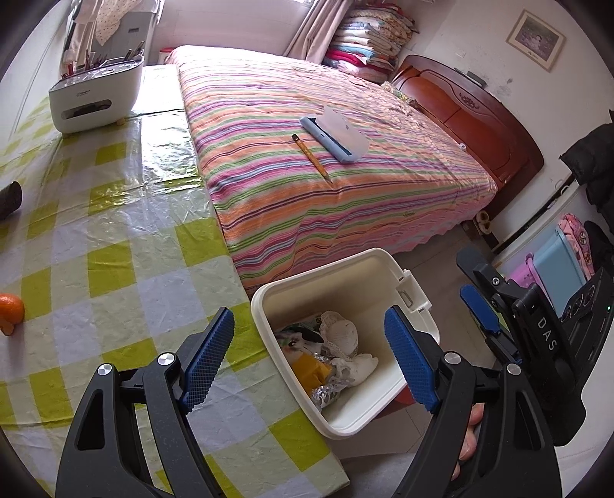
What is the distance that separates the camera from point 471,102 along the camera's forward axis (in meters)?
1.398

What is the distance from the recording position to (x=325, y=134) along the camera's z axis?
45.9 cm

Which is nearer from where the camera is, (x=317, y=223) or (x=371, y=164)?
(x=317, y=223)

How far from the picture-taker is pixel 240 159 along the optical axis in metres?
0.352

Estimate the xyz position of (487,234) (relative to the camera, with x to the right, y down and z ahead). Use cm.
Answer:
(152.9, -14.9, 159.0)

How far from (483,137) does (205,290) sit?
220.3cm

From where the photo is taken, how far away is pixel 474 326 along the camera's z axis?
1.028m

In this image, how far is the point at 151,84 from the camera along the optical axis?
1.394 feet

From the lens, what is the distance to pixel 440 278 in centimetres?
113.9

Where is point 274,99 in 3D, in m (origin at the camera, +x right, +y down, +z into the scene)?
(-0.090, -0.409, 0.537)

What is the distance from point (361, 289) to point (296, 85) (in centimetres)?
76.0

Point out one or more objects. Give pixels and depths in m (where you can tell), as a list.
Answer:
- orange fruit (10,311)
- green-and-white checked plastic tablecloth (115,238): 0.196 m
- cream plastic bin (284,291): 0.242 m

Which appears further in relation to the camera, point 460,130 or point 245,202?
point 460,130

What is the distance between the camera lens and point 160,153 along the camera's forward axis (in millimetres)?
291

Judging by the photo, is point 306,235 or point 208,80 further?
point 208,80

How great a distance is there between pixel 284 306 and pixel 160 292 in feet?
0.443

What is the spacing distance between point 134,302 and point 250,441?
161 millimetres

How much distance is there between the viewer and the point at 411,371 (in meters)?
0.080
